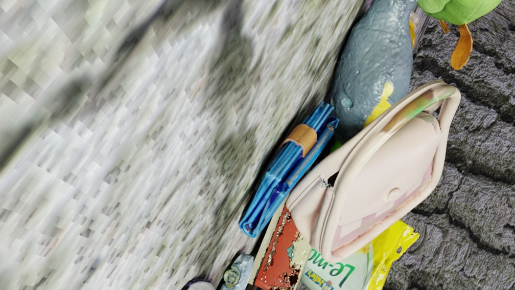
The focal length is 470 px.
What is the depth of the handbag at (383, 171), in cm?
50.7
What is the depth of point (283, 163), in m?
0.474
